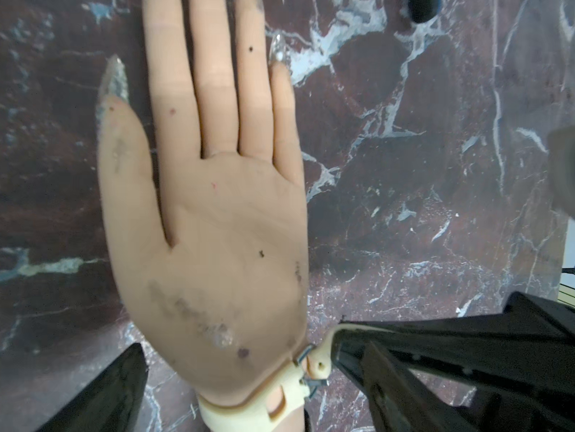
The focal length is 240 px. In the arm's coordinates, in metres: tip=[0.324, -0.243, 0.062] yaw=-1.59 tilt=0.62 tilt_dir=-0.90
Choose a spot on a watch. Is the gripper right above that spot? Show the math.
Watch: at (245, 408)
Where the gripper would land: (253, 352)
Offset right in the picture ≈ -0.005 m
Offset up in the picture ≈ -0.018 m
Picture right, in the arm's axes = (cos(yaw), sin(yaw)) = (cos(-1.59), sin(-1.59)) = (-0.019, -1.000)
Picture up, in the arm's axes = (-sin(yaw), cos(yaw)) = (1.000, -0.019)
Move = offset right · picture right + offset up · picture up = -0.005 · (-0.019, -1.000) + (-0.018) · (1.000, -0.019) = (-0.018, 0.005) m
New position = tip + move = (0.324, -0.243) + (-0.018, 0.005) = (0.306, -0.238) m
Length of the move = √((-0.018)² + 0.005²) = 0.019 m
Lined up (within 0.02 m)? 0.019 < 0.02, so yes
